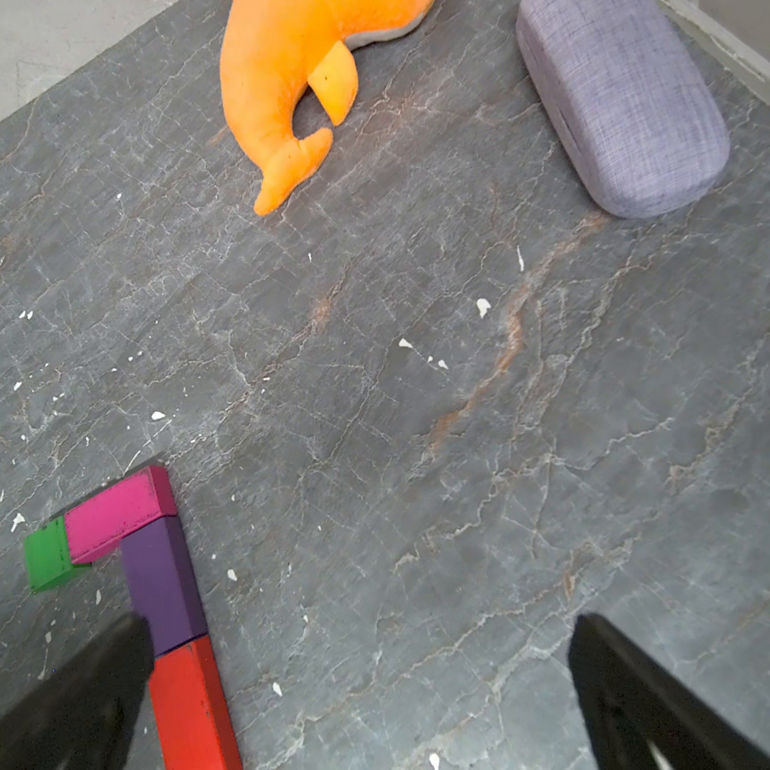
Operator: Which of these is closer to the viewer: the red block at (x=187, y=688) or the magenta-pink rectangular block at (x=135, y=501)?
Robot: the red block
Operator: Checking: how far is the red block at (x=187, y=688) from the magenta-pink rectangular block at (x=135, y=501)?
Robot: 9.3 cm
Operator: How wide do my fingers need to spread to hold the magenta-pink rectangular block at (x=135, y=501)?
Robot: 2.9 cm
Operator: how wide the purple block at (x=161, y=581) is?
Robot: 3.4 cm
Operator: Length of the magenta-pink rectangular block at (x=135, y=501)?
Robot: 6.4 cm
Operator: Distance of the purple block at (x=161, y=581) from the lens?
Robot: 22.6 cm
